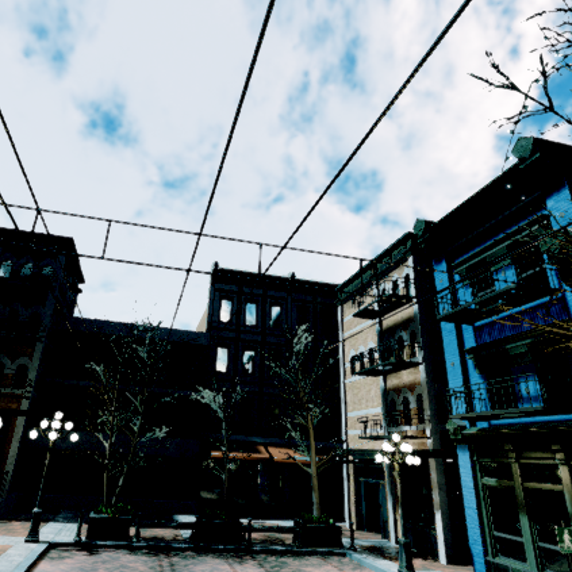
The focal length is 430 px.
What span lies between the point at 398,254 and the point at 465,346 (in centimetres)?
604

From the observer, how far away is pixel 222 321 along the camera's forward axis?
26259 mm

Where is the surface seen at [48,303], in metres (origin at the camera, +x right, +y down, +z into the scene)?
(-11.64, 0.88, 19.84)

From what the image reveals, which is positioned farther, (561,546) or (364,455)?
(364,455)

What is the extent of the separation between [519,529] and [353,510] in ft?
33.0

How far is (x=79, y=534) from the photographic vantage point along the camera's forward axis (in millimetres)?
13163

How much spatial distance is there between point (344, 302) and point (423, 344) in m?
7.80

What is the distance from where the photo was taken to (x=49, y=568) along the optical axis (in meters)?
10.6

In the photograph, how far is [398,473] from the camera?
13.9 metres

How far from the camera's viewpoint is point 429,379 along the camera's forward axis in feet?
56.4

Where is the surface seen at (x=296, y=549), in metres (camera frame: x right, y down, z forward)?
(0.24, 8.80, 15.07)

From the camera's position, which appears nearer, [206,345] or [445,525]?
[445,525]

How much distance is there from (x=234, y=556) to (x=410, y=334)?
1048cm

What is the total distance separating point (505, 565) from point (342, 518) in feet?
43.3

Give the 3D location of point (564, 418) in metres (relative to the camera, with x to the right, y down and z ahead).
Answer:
(6.77, 3.25, 11.83)

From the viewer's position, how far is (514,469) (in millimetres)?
12844

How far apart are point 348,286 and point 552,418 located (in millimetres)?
13558

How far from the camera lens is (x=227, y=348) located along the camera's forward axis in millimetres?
25788

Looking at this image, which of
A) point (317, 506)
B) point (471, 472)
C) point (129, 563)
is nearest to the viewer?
point (129, 563)

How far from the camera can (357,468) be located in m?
21.8

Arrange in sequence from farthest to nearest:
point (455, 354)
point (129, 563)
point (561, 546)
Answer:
point (455, 354) → point (129, 563) → point (561, 546)

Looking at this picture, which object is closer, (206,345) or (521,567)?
(521,567)

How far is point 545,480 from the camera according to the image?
476 inches
